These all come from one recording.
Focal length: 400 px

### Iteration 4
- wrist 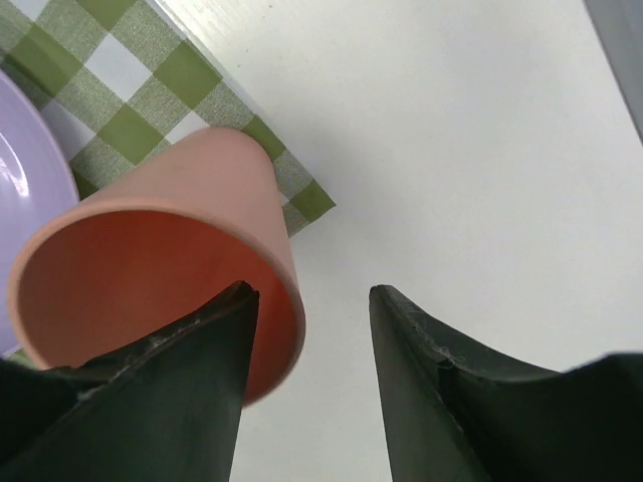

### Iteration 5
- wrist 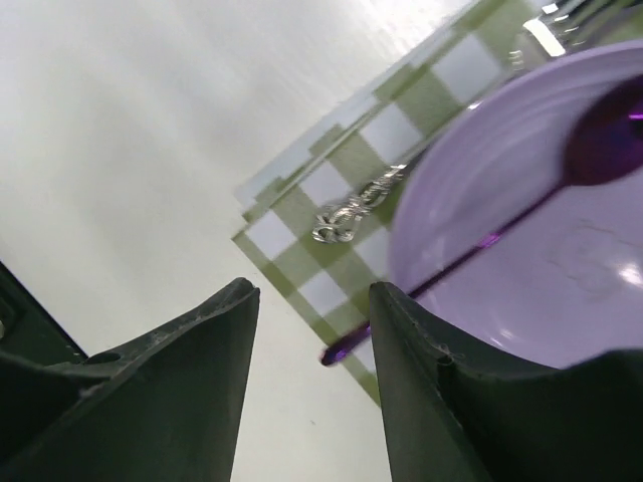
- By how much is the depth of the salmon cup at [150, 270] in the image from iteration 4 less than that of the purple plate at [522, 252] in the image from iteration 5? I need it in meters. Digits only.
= 0.028

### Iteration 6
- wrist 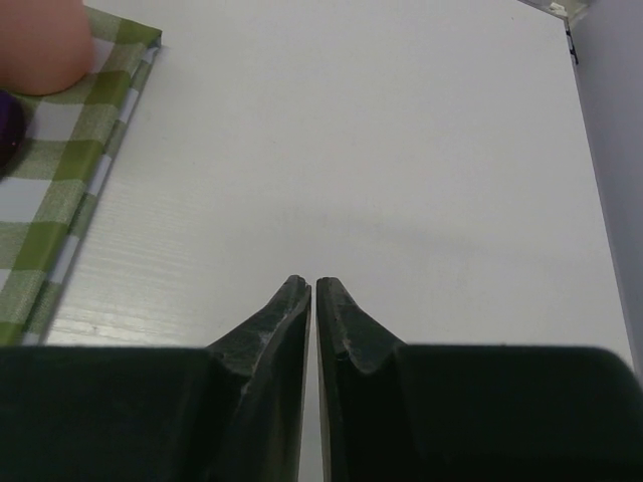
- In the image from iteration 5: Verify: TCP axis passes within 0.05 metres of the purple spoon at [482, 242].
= No.
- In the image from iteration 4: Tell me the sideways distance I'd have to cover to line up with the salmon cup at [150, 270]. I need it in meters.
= left by 0.074
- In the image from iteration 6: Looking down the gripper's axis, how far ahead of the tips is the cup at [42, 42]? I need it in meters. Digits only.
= 0.106
